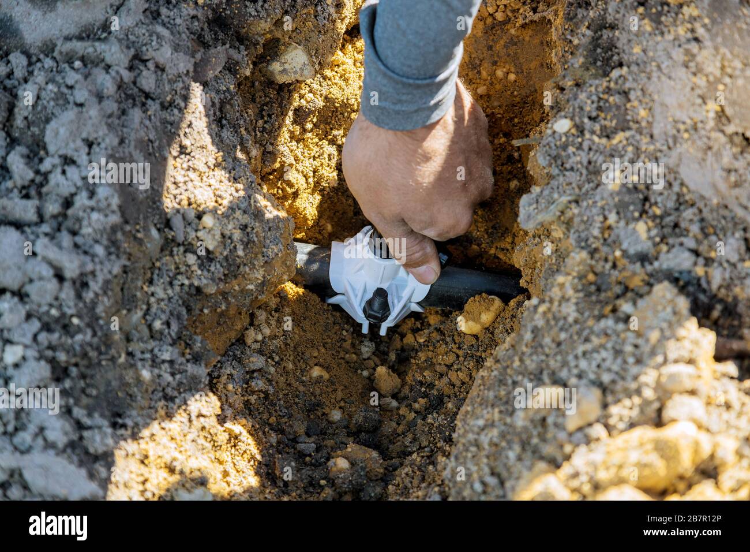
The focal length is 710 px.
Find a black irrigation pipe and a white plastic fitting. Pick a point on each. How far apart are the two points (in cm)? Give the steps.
Black irrigation pipe: at (439, 291), depth ≈ 47.5 cm
White plastic fitting: at (370, 277), depth ≈ 48.4 cm
Offset across the image ≈ 4.7 cm
Depth offset = 48.4 - 47.5 = 0.9 cm
Distance = √(offset across the image² + depth offset²) = √(4.7² + 0.9²) = 4.8 cm
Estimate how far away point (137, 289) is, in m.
0.35
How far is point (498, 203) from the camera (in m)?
0.47
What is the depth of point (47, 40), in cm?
36.4
